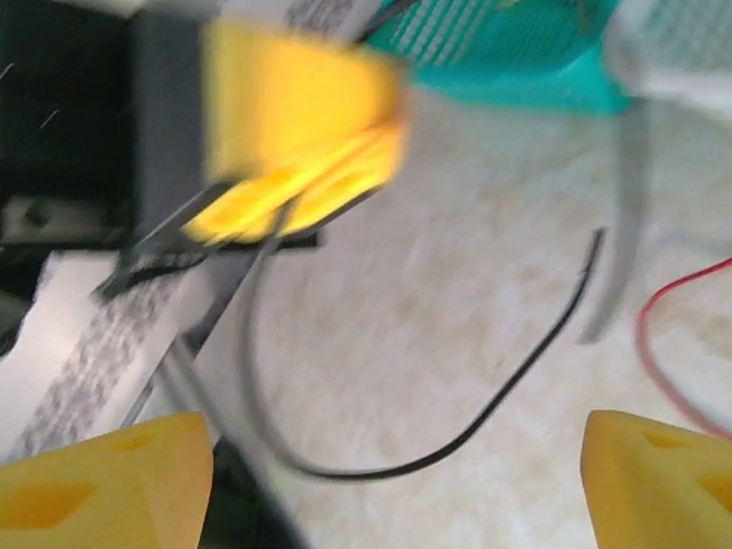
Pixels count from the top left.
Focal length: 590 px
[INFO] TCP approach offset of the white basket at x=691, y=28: 29 centimetres.
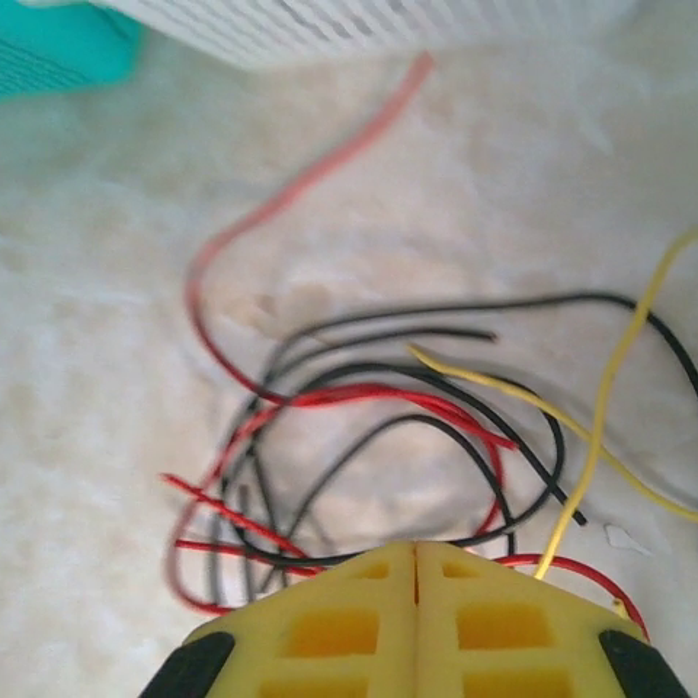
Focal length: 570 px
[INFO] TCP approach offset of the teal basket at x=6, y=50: 25 centimetres.
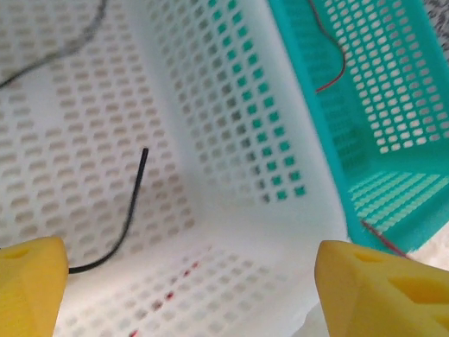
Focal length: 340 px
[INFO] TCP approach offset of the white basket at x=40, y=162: 12 centimetres.
